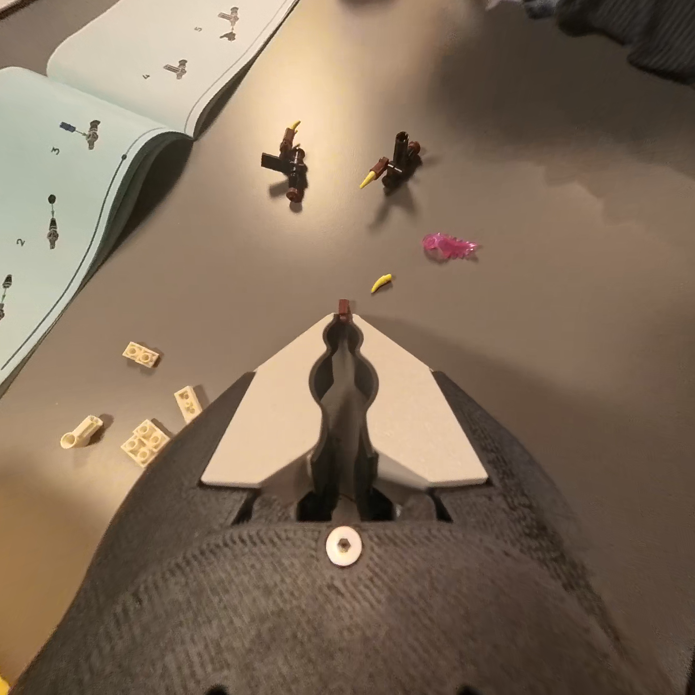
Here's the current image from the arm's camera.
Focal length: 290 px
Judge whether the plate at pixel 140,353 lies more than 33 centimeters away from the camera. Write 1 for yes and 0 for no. 0
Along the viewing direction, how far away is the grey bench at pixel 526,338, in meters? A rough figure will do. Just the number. 0.15
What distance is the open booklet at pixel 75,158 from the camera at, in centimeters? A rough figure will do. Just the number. 17
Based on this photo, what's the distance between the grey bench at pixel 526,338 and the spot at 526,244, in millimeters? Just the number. 54
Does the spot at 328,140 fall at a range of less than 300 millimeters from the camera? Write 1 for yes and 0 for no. 1
